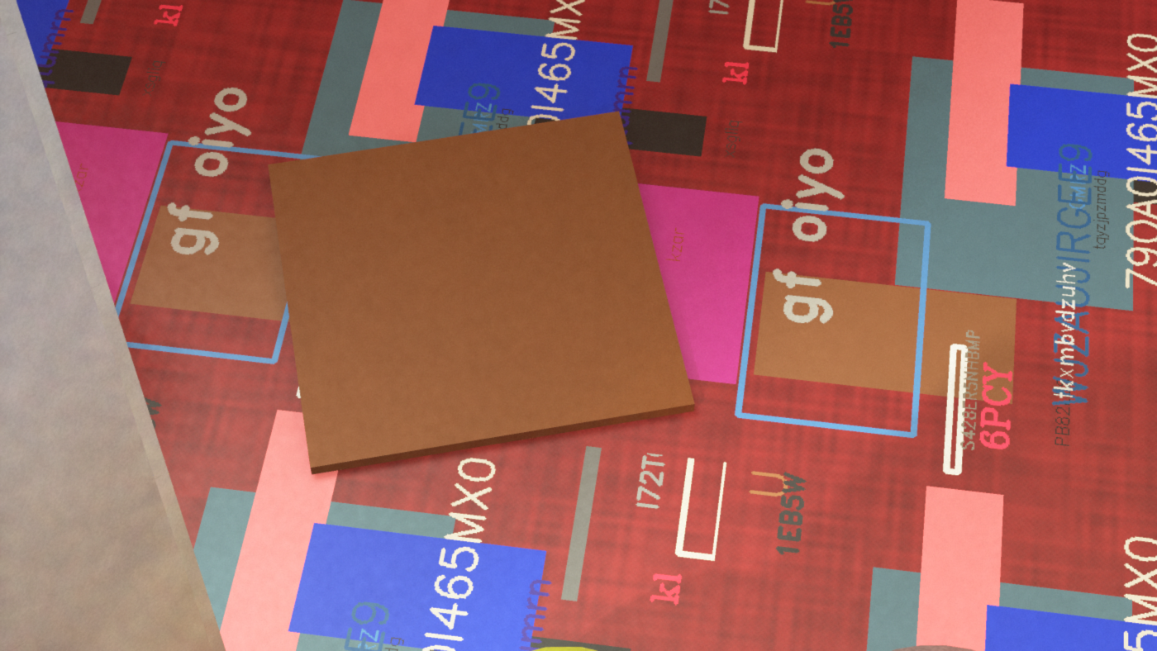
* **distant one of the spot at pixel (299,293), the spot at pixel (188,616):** spot at pixel (299,293)
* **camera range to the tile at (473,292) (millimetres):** 609
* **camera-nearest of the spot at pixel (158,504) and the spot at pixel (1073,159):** spot at pixel (158,504)
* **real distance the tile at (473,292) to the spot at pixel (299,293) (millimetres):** 48
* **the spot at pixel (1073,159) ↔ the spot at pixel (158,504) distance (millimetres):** 301
